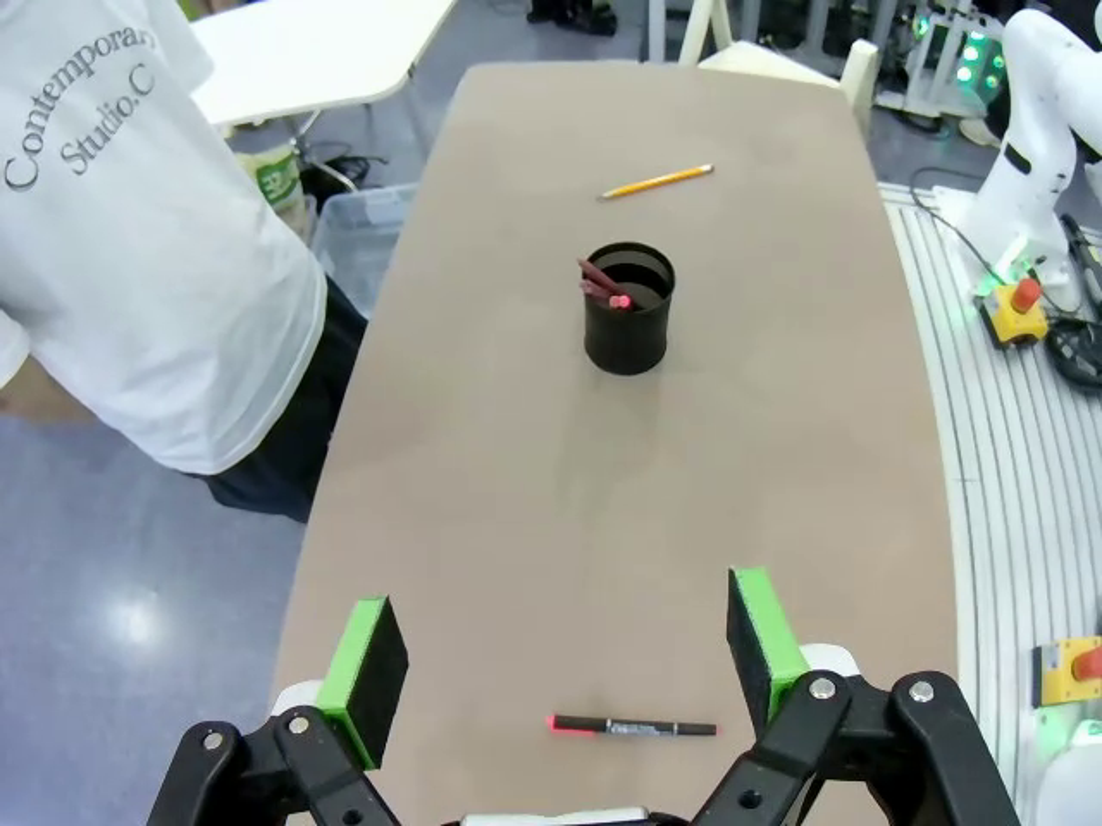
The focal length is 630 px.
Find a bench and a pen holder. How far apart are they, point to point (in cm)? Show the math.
Bench: pixel (519, 518), depth ≈ 54.0 cm
Pen holder: pixel (629, 319), depth ≈ 52.3 cm
Offset across the image ≈ 19.6 cm
Depth offset = 54.0 − 52.3 = 1.7 cm
Straight-line distance = √(offset across the image² + depth offset²) = √(19.6² + 1.7²) = 19.7 cm
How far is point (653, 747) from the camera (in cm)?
44.3
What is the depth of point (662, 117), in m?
0.79
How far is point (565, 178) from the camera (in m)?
0.73
